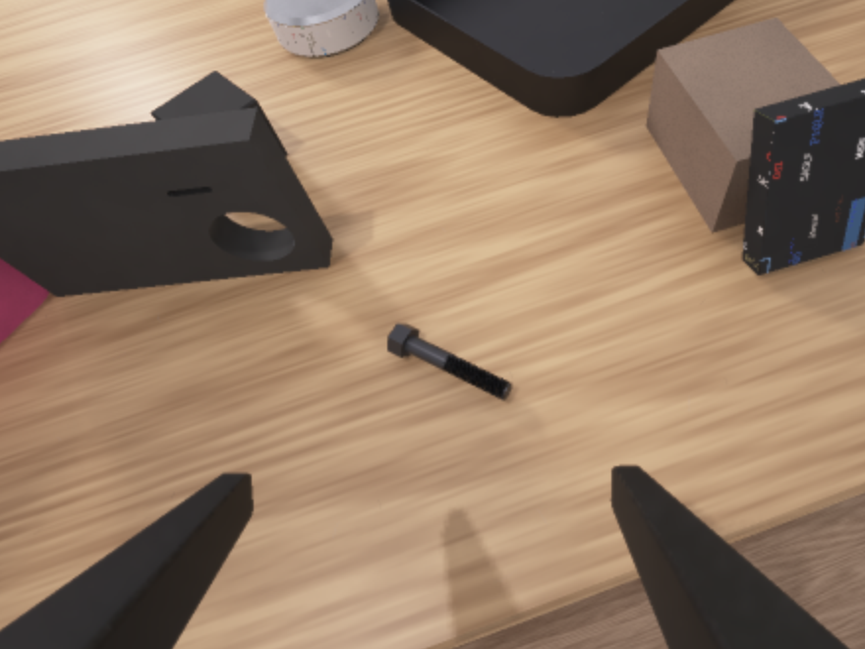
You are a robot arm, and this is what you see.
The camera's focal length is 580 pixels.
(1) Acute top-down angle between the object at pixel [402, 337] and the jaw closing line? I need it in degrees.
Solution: 31
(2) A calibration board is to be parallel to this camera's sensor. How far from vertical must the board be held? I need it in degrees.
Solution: 60
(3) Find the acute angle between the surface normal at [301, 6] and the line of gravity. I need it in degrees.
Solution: 0
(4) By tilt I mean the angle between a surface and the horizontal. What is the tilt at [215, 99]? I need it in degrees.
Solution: 0
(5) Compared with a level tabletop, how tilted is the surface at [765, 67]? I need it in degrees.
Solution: 0
